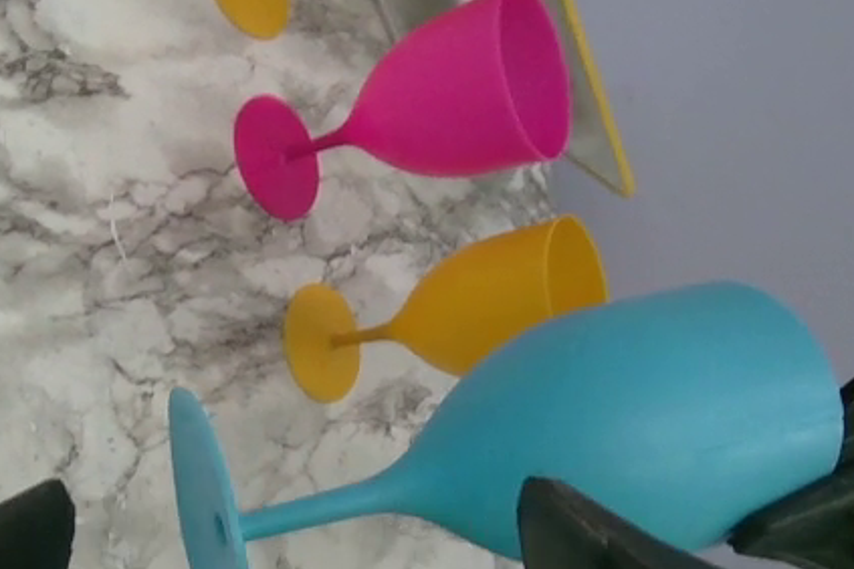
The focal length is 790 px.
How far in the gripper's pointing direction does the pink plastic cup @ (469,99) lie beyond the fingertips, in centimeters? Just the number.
25.1

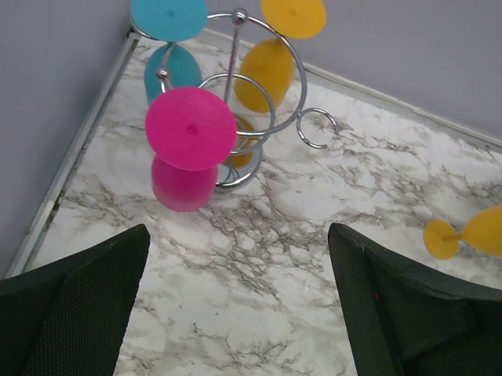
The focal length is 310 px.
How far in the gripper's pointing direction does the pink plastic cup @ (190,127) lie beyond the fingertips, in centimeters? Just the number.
12.5

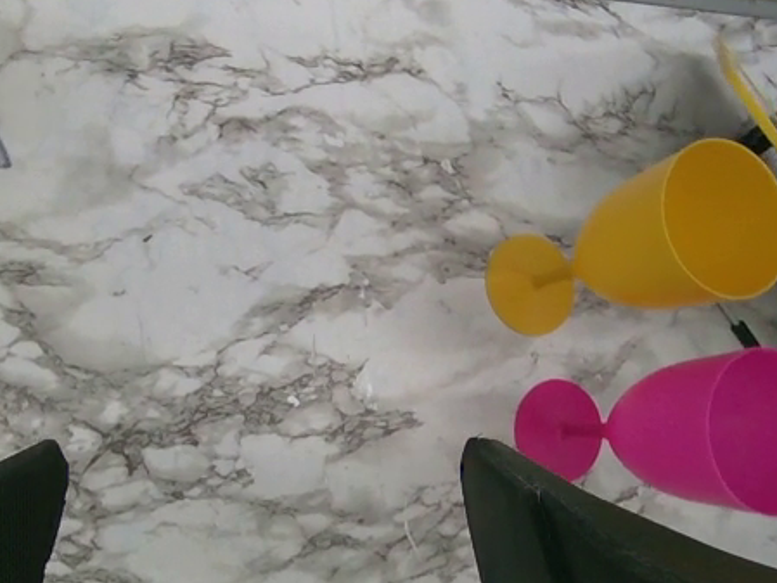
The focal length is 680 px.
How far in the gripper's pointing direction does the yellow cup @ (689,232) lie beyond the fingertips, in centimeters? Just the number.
22.1

